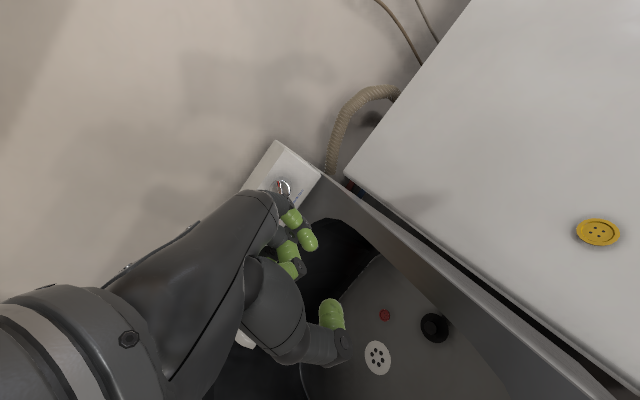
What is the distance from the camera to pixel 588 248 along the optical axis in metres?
0.231

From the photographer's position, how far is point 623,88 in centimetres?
25.8

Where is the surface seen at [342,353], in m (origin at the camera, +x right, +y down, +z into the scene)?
(0.013, 0.086, 0.128)

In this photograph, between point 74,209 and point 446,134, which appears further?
point 74,209

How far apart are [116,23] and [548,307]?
638mm

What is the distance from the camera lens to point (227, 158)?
492 millimetres

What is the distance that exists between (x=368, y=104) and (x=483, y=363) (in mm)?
605

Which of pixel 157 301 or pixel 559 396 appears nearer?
pixel 157 301

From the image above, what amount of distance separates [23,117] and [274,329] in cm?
49.2

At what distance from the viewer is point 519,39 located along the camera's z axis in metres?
0.355

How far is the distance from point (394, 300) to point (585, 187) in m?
0.424

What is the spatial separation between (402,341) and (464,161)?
42.1 centimetres

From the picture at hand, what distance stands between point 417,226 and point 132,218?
1.758 feet

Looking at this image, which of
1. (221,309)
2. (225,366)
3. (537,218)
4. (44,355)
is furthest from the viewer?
(225,366)

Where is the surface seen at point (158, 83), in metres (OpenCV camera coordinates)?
(-0.266, -0.192, 0.377)

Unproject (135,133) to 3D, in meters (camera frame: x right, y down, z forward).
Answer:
(-0.317, -0.114, 0.395)

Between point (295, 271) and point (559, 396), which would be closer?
point (295, 271)

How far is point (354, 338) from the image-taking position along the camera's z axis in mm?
595

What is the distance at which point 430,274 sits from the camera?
0.274 metres

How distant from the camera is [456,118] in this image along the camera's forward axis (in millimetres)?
375

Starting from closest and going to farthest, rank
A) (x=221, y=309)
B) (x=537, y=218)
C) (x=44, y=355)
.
(x=44, y=355)
(x=221, y=309)
(x=537, y=218)

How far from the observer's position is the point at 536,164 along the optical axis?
28.4cm

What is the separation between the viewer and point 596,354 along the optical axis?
20.6 centimetres
